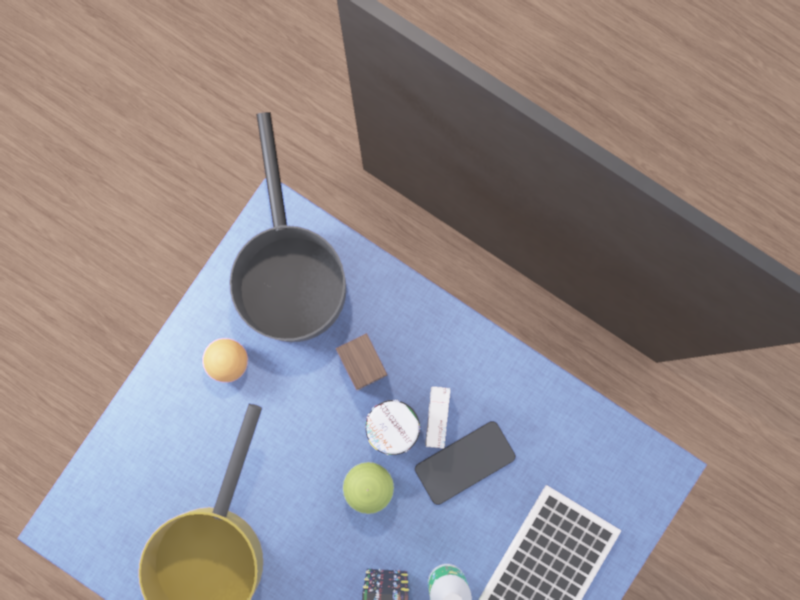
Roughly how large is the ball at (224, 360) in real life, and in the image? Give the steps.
Real span: about 6.3 cm
Endpoints: (210, 375), (240, 345)
Span in pixels = sqrt((240 - 210)^2 + (375 - 345)^2) = 42 px
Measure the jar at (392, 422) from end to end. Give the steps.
Real span: about 7.7 cm
Endpoints: (392, 400), (392, 454)
Span in pixels = 454 - 400 = 54 px
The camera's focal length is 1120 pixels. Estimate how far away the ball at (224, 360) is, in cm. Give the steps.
Depth = focal length * real span / span in pixels = 1120 * 6.3 / 42 = 168.0 cm
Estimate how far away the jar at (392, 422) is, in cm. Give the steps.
Depth = focal length * real span / span in pixels = 1120 * 7.7 / 54 = 159.7 cm
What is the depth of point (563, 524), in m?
1.68
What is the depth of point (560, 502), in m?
1.69
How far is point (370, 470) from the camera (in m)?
1.65
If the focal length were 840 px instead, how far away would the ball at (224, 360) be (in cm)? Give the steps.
Depth = focal length * real span / span in pixels = 840 * 6.3 / 42 = 126.0 cm
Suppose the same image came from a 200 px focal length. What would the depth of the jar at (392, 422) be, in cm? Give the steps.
Depth = focal length * real span / span in pixels = 200 * 7.7 / 54 = 28.5 cm
